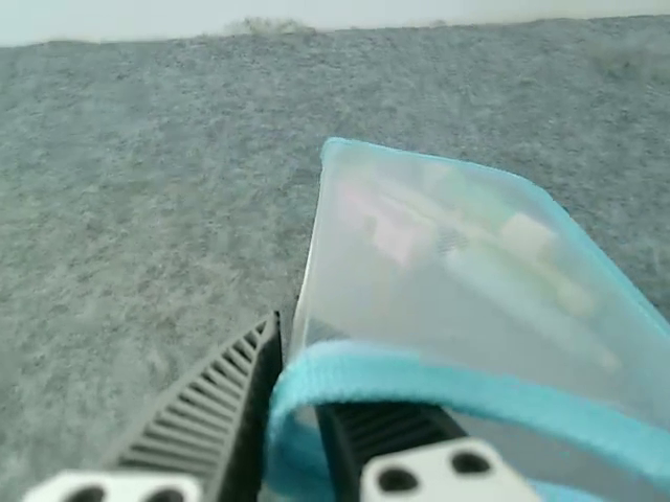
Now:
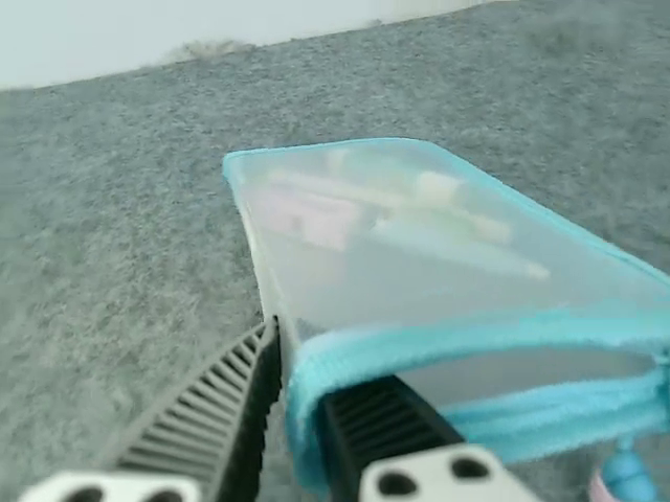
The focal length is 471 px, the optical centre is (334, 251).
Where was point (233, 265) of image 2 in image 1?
[276, 246]
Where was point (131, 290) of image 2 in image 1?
[173, 256]
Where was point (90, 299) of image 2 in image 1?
[132, 260]
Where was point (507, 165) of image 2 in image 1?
[556, 185]
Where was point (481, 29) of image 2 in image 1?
[542, 44]
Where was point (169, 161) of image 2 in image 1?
[218, 134]
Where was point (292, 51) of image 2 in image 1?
[351, 40]
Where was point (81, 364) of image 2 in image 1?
[119, 323]
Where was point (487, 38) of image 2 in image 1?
[548, 53]
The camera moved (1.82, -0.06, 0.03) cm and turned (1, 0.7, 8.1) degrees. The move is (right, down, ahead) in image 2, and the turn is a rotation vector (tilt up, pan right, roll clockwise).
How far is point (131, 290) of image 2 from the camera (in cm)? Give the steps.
In image 1: (173, 256)
Lens distortion: small
Corrected for the turn = (173, 256) rotated by (-1, -0.7, -8.1) degrees = (169, 287)
Disparity in x = 169 - 131 = 38 px
Pixels from centre = 169 - 334 = -165 px
Depth = (focal length · move right - pixels from centre · move ahead) / disparity = (471 · 1.82 - (-165) · 0.03) / 38 = (857.22 - (-4.95)) / 38 = 862.17 / 38 = 22.7 cm
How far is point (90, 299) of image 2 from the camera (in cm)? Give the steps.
In image 1: (132, 260)
Lens distortion: small
Corrected for the turn = (132, 260) rotated by (-1, -0.7, -8.1) degrees = (129, 297)
Disparity in x = 129 - 90 = 39 px
Pixels from centre = 129 - 334 = -205 px
Depth = (focal length · move right - pixels from centre · move ahead) / disparity = (471 · 1.82 - (-205) · 0.03) / 39 = (857.22 - (-6.15)) / 39 = 863.37 / 39 = 22.1 cm
